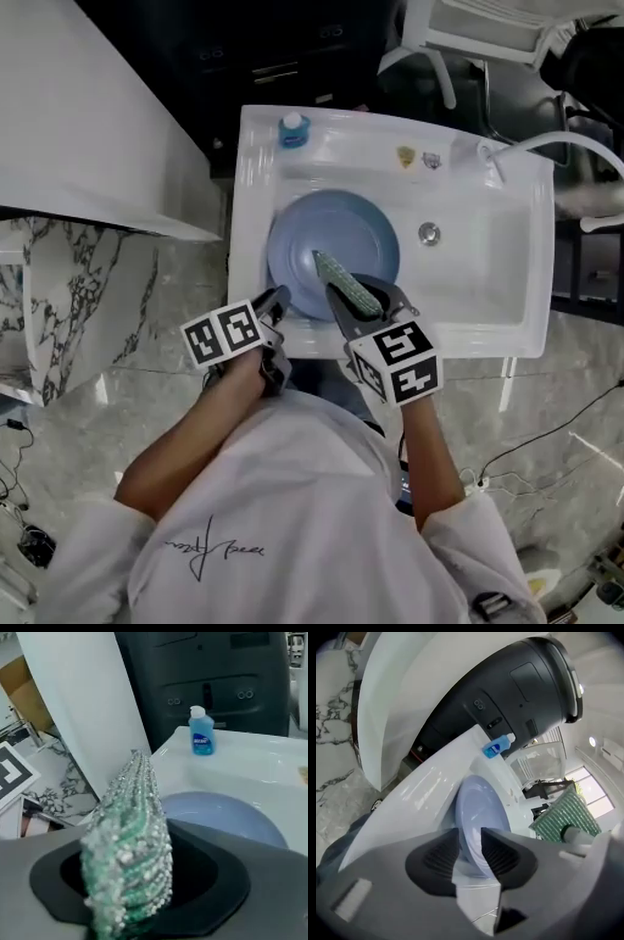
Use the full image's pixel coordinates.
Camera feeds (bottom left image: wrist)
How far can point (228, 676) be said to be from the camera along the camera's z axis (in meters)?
0.370

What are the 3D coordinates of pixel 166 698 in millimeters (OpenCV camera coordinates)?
(48, -299, 492)

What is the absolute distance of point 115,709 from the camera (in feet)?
1.498

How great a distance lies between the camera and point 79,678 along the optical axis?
0.331 m

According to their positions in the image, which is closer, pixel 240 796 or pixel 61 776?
pixel 240 796

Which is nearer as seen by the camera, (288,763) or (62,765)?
(288,763)

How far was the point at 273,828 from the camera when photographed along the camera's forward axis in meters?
0.220

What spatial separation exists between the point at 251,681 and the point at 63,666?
1.734 feet

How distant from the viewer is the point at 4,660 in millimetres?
1508

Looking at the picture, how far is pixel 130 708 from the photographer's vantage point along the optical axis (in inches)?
19.67

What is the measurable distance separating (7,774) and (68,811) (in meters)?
0.726

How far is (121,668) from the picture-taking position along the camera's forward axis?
0.411 metres

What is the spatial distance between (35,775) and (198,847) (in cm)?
16.2

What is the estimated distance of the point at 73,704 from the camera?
350 mm

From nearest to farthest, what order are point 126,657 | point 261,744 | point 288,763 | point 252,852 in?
point 252,852, point 288,763, point 261,744, point 126,657

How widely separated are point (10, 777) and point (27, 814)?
1.60 inches

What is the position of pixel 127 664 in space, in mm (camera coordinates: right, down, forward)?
(-99, -459, 486)
